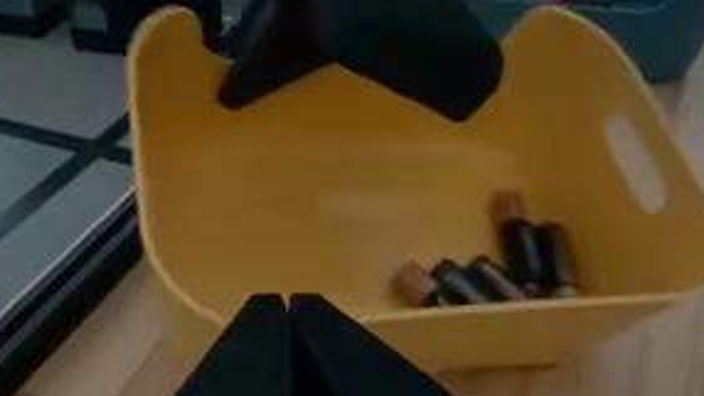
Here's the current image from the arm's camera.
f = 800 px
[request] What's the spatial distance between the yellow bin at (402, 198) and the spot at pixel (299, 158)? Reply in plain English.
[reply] In the real scene, the yellow bin at (402, 198) and the spot at pixel (299, 158) are separated by 5.2 cm, point to point.
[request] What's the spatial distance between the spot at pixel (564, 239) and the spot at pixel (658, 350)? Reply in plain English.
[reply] In the real scene, the spot at pixel (564, 239) and the spot at pixel (658, 350) are separated by 5.7 cm, point to point.
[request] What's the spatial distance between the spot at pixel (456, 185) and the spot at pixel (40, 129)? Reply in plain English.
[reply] In the real scene, the spot at pixel (456, 185) and the spot at pixel (40, 129) are separated by 193.9 cm, point to point.
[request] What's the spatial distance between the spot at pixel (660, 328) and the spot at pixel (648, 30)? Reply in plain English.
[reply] In the real scene, the spot at pixel (660, 328) and the spot at pixel (648, 30) are separated by 22.5 cm, point to point.
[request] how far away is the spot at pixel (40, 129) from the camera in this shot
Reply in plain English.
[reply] Judging by eye, the spot at pixel (40, 129) is 210.0 cm from the camera.
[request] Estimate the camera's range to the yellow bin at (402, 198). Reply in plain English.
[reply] The yellow bin at (402, 198) is at a depth of 38.7 cm.
